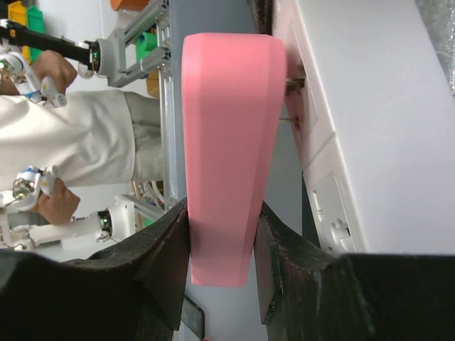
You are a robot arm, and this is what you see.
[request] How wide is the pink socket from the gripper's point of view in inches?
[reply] roughly 1.1 inches
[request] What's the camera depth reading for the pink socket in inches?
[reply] roughly 3.5 inches
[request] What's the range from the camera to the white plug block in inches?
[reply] roughly 2.8 inches
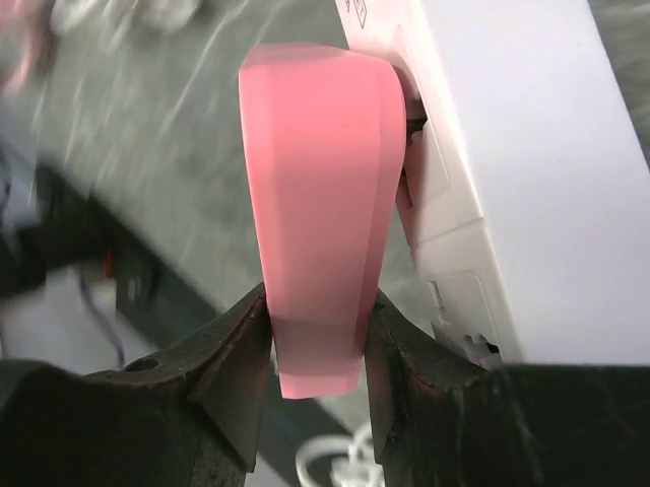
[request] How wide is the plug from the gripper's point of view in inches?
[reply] roughly 1.2 inches
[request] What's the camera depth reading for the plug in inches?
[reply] roughly 3.2 inches
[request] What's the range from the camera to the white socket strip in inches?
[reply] roughly 2.6 inches
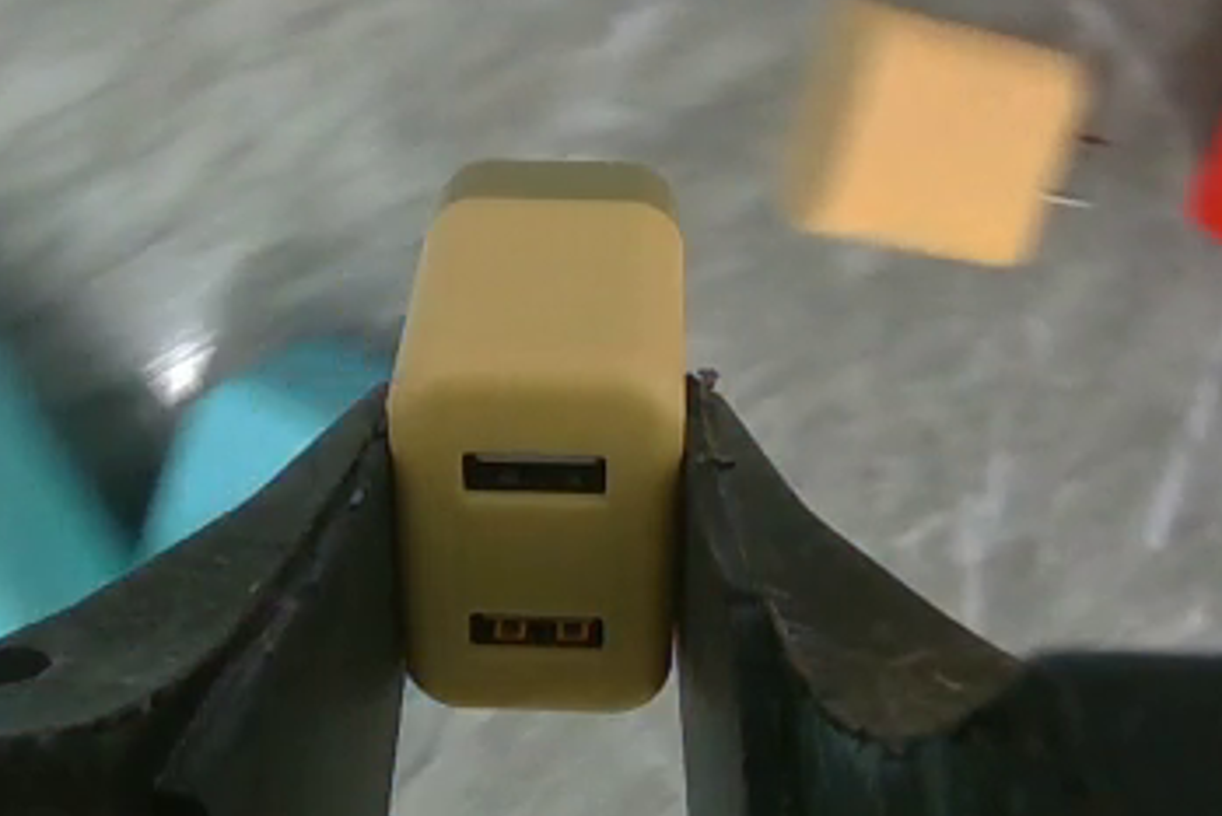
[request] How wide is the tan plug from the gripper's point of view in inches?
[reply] roughly 1.0 inches
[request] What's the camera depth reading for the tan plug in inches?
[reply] roughly 4.9 inches
